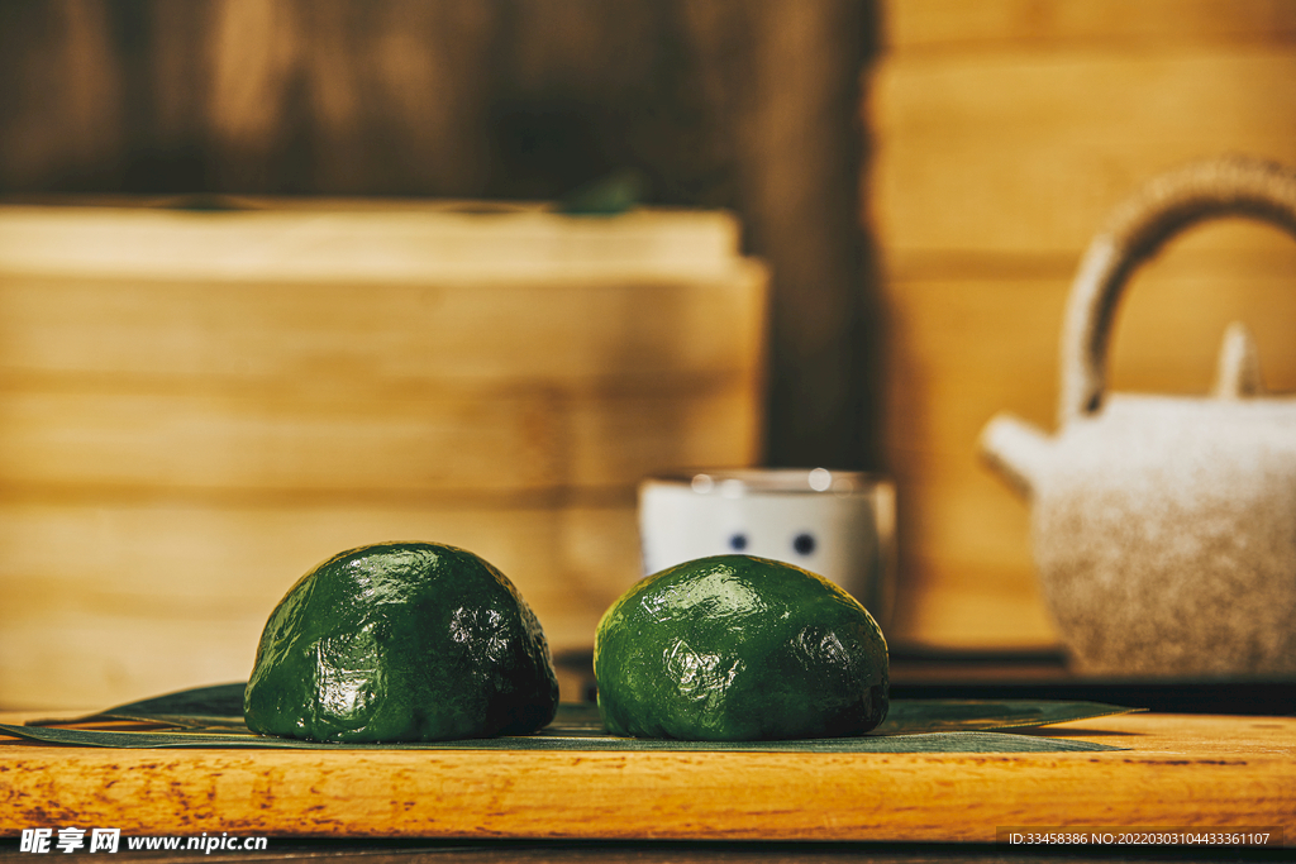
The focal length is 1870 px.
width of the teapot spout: 2.4 cm
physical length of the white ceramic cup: 7.0 cm
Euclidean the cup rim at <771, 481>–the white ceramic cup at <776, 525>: 3.6 cm
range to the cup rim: 53.8 cm
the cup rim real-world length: 7.1 cm
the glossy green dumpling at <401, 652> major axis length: 5.8 cm
